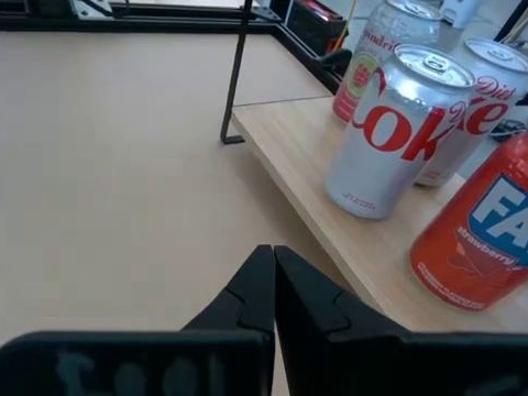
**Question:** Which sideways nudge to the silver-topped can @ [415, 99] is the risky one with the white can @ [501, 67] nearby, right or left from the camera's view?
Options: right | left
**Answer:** right

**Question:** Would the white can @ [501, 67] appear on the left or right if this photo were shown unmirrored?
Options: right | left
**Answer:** right

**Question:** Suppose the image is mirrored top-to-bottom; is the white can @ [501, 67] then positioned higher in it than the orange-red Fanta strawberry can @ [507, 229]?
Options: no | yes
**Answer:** no

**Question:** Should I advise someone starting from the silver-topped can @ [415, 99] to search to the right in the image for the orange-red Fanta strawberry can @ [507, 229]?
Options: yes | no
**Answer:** yes

